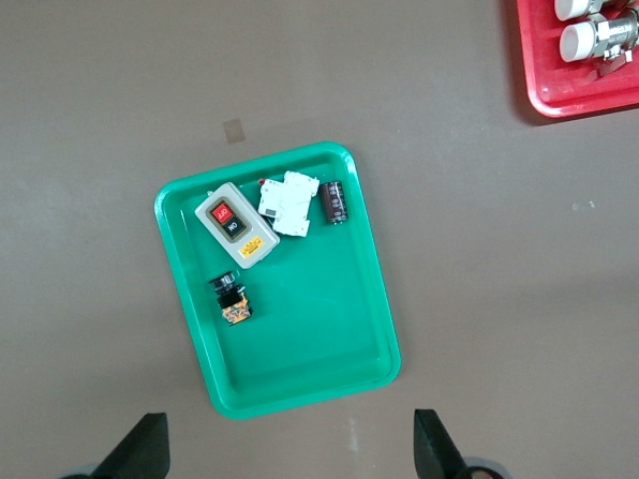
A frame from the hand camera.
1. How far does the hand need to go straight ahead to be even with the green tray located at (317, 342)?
40.8 cm
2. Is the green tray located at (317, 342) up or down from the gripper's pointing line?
down
